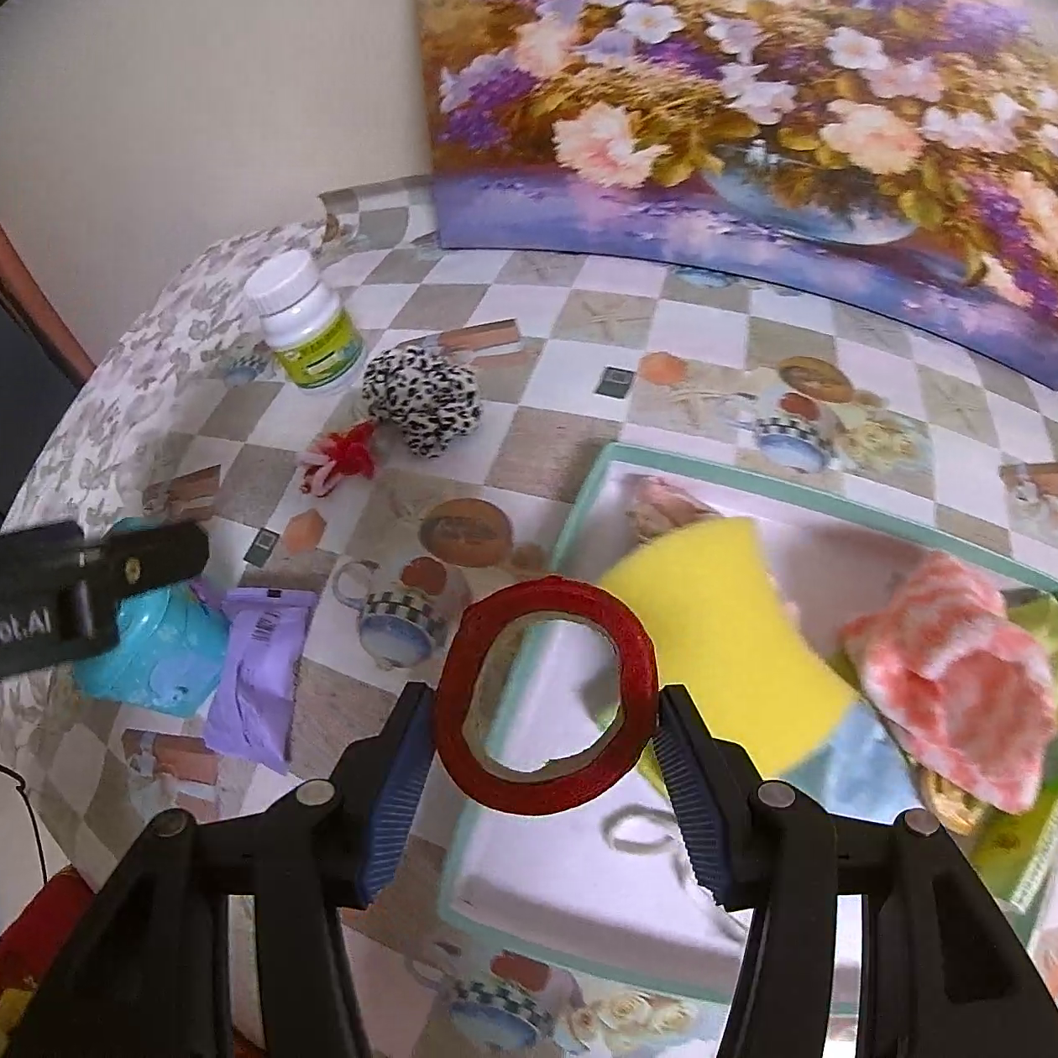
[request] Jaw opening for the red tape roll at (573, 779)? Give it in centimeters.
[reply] The red tape roll at (573, 779): about 5.0 centimeters.
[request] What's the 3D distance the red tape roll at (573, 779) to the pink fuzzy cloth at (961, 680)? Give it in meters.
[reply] Estimated: 0.155 meters.
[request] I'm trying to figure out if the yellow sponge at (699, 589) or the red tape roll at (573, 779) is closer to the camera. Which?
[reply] That's the red tape roll.
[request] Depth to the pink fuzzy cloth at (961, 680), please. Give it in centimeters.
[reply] Around 14.2 centimeters.
